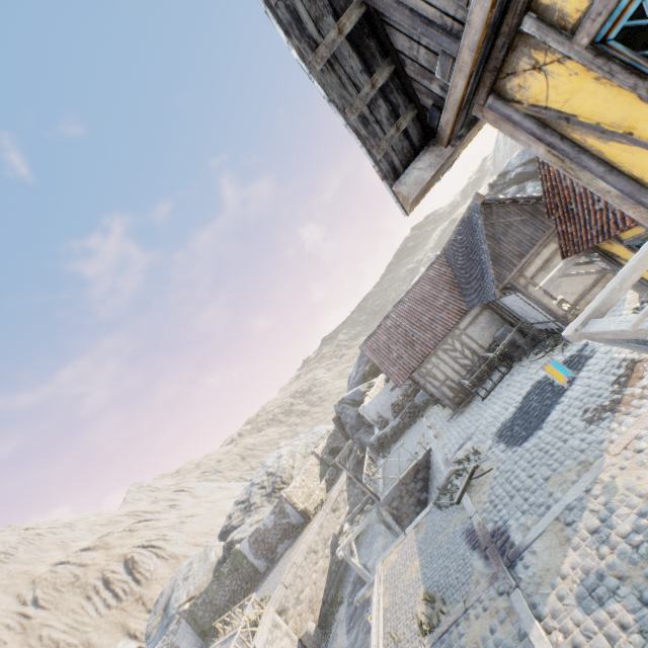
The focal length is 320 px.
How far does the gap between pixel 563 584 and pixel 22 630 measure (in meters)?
73.9

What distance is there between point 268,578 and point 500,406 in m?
22.9

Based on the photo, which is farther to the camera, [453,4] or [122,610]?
[122,610]

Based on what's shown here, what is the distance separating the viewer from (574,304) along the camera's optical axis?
480 inches

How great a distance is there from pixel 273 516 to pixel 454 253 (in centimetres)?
2574

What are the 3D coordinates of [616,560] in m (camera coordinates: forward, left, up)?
(5.29, -4.77, -3.86)

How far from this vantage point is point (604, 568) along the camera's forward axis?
5.34 metres

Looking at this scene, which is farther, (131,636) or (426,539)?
(131,636)

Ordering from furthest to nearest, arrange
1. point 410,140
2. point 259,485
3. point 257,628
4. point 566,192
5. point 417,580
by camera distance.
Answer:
1. point 259,485
2. point 257,628
3. point 417,580
4. point 566,192
5. point 410,140

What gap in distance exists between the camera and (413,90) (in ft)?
9.57

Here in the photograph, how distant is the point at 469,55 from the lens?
2.20 metres

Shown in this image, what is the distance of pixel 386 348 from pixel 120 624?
54.5 meters

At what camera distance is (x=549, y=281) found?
8812mm

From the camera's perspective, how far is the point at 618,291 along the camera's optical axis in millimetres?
5203

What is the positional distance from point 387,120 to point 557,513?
8.34 metres

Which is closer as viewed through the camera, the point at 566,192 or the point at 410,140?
the point at 410,140

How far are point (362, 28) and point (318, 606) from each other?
2711 centimetres

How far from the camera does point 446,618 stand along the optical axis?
745 cm

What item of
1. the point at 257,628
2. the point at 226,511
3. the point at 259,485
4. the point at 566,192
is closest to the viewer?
the point at 566,192

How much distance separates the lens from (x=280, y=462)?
39.0m

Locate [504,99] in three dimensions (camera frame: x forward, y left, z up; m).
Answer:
(2.66, -1.48, 1.84)

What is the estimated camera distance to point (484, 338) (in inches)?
651

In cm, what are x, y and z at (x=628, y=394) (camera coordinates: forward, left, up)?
(768, -722, -167)
